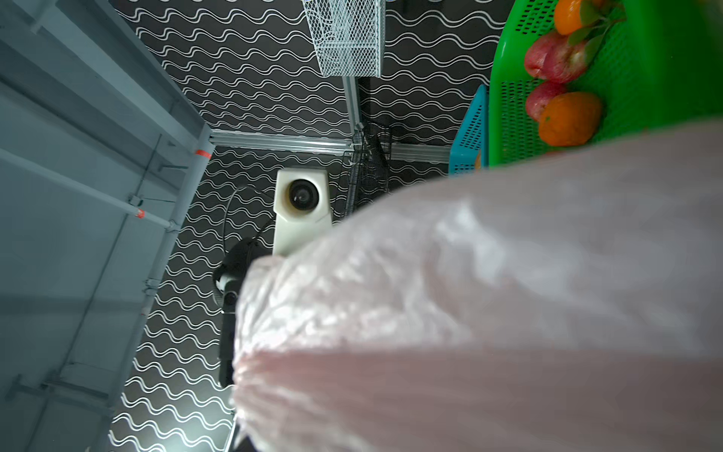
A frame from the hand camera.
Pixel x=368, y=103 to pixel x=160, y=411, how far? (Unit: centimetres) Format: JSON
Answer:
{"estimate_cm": 95.8}
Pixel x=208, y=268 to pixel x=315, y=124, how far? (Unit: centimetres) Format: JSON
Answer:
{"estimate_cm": 53.6}
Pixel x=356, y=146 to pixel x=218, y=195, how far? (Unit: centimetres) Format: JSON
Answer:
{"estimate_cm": 49.2}
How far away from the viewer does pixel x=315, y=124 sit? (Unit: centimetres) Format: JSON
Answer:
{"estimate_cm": 79.5}
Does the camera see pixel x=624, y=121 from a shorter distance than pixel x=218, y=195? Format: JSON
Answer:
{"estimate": true}
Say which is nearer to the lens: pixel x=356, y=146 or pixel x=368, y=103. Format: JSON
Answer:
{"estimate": "pixel x=368, y=103"}
